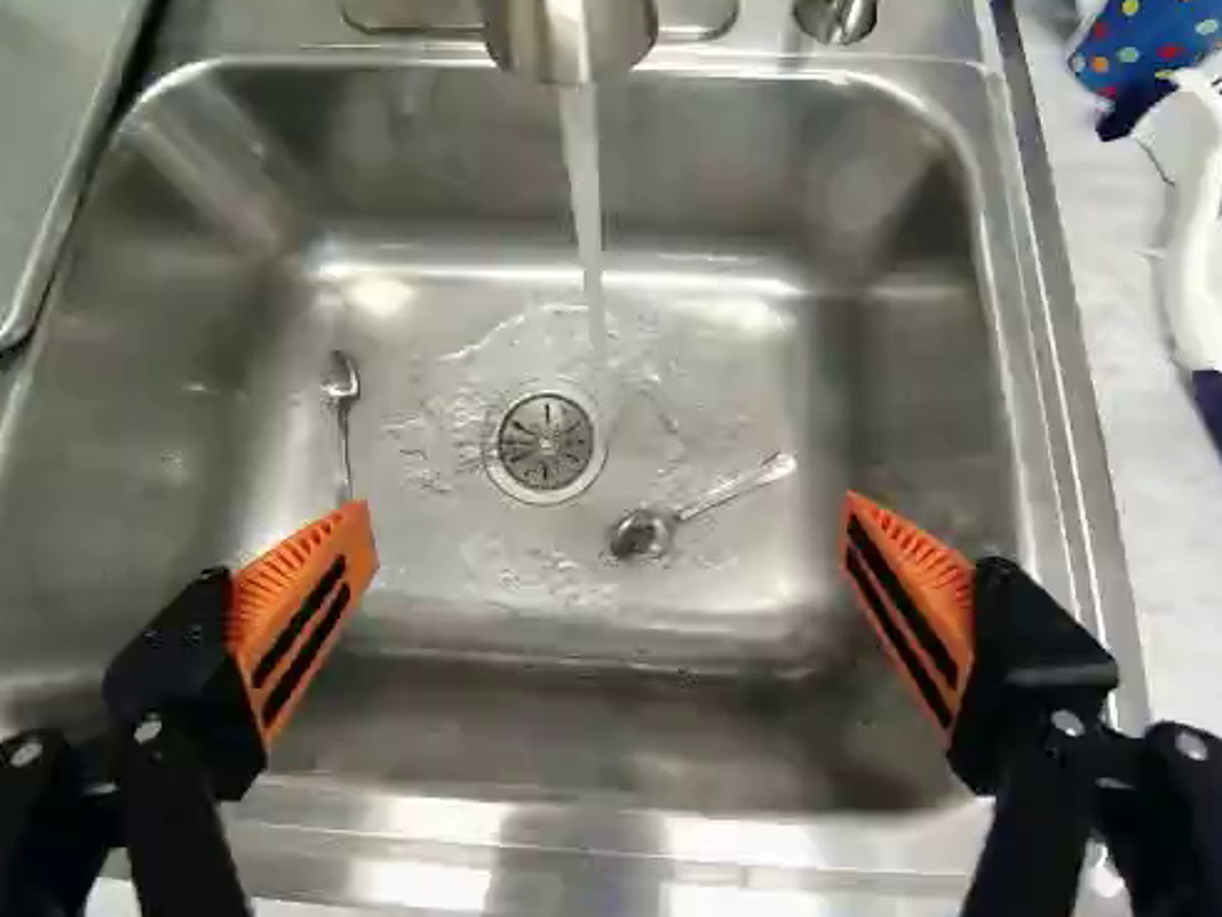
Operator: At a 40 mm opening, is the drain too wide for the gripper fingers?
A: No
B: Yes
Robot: B
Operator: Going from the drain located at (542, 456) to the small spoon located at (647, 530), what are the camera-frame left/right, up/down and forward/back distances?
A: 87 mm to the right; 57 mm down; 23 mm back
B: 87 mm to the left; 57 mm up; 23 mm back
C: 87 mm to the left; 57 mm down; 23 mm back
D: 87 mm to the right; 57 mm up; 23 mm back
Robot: A
